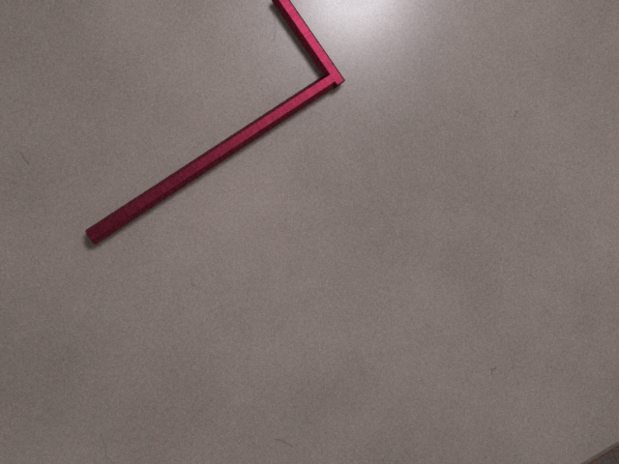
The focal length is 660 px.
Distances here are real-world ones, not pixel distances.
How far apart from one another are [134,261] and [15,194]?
37mm

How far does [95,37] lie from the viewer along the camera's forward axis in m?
0.19

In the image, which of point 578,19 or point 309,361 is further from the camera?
point 578,19

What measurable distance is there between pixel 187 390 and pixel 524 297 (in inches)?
4.16

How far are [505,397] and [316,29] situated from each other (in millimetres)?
126

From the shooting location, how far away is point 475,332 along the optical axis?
0.656 ft

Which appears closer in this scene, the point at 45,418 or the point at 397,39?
the point at 45,418

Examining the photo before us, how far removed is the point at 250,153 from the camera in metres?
0.19

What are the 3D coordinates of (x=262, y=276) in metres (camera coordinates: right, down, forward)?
(-0.014, 0.013, 0.190)

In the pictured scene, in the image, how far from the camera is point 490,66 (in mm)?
209

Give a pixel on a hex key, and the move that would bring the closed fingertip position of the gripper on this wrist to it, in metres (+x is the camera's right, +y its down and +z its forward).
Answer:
(236, 138), offset (-0.023, -0.059, 0.090)

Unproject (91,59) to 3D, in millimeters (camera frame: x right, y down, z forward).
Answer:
(-62, -49, 186)

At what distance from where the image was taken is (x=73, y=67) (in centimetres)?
18.5

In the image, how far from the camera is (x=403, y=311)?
0.20m

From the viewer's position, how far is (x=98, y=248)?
182 millimetres

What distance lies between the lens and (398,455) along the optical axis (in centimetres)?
19.2

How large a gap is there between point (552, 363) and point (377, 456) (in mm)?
62
